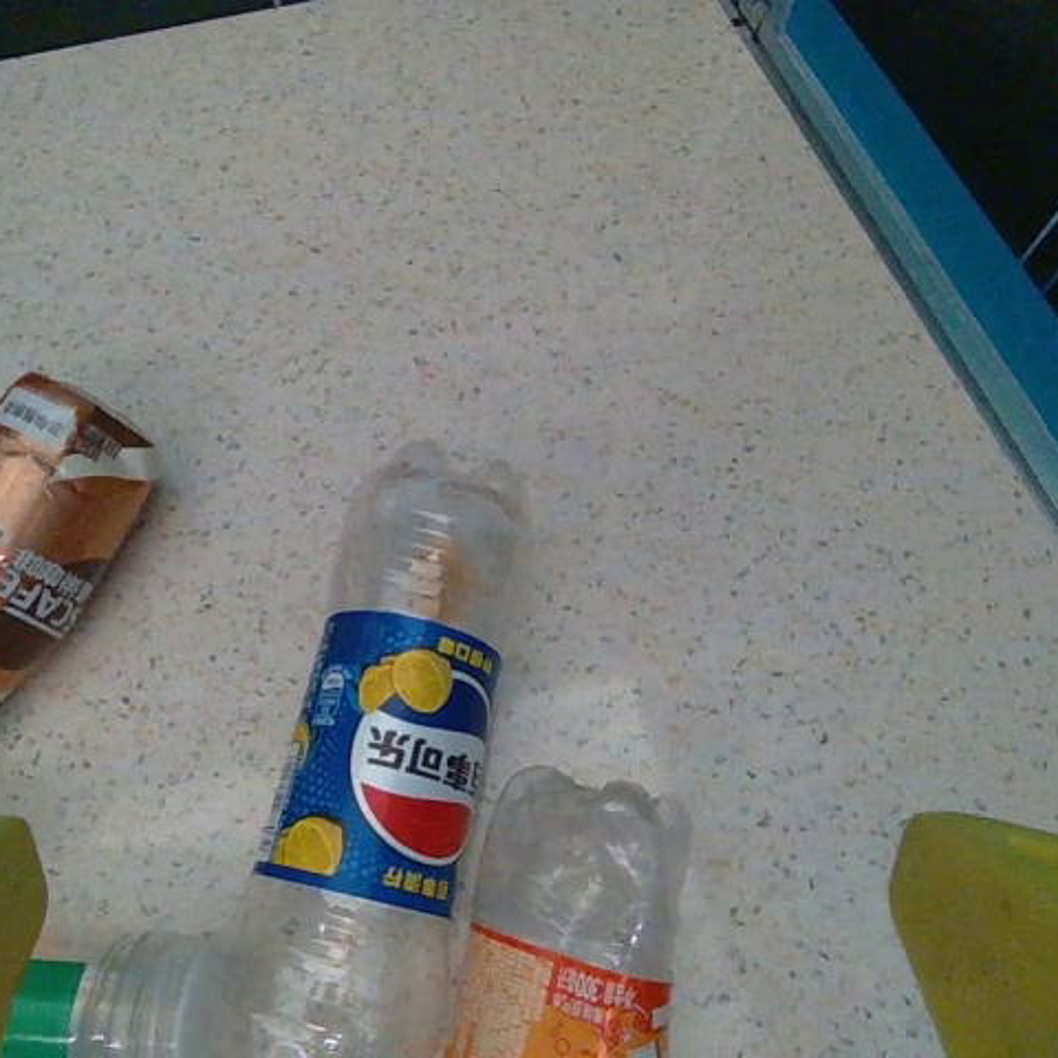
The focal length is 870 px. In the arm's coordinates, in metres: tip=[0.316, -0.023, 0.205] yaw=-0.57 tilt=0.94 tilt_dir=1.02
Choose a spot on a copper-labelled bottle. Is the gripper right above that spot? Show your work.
Copper-labelled bottle: pixel (9, 574)
Where the gripper would land: (477, 936)
Error right in the picture: about -0.147 m
Error up in the picture: about 0.105 m
Picture right, in the arm's axes = (cos(yaw), sin(yaw)) = (cos(-0.57), sin(-0.57)) = (0.842, -0.540)
Picture up, in the arm's axes = (-sin(yaw), cos(yaw)) = (0.540, 0.842)
Move = error right * picture right + error up * picture up = -0.147 * (0.842, -0.540) + 0.105 * (0.540, 0.842) = (-0.067, 0.168) m
New position = tip + move = (0.316, -0.023) + (-0.067, 0.168) = (0.249, 0.145) m
Length of the move = sqrt((-0.067)^2 + 0.168^2) = 0.181 m
Lined up (within 0.02 m)? 0.181 >= 0.02, so no
